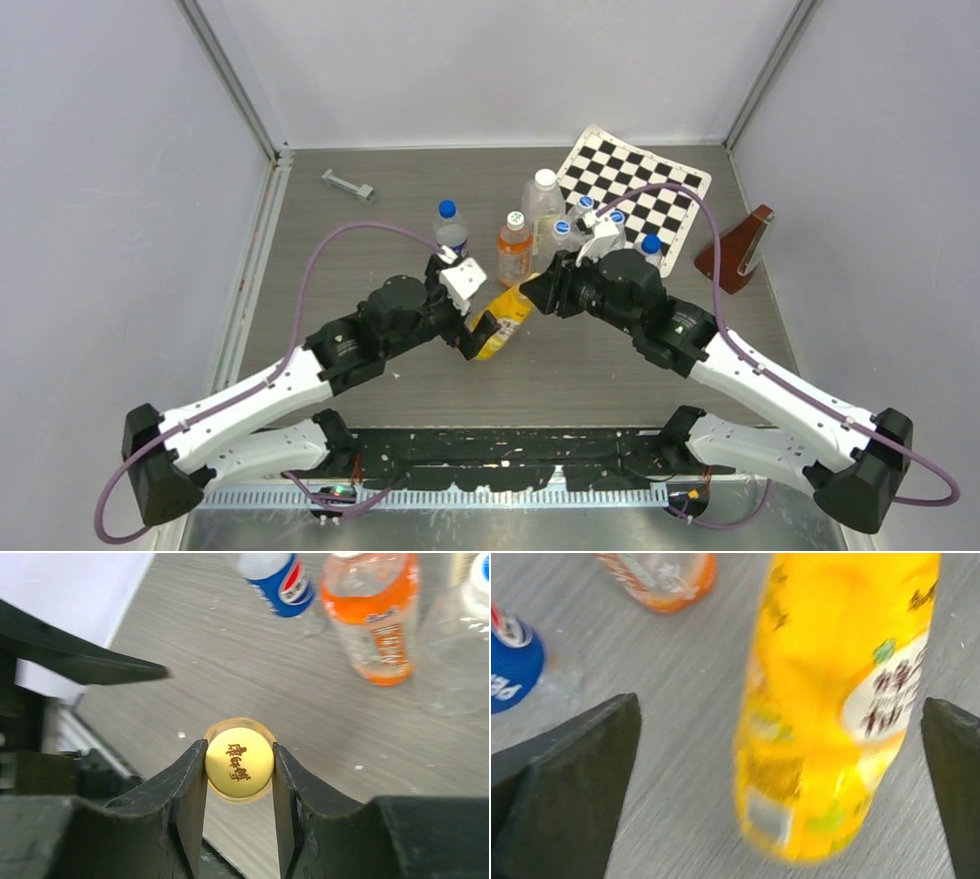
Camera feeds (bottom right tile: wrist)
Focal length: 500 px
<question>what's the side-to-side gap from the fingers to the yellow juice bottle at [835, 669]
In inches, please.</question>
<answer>Right 0.8 inches.</answer>
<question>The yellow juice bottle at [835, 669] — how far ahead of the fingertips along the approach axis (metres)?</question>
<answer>Approx. 0.019 metres.</answer>
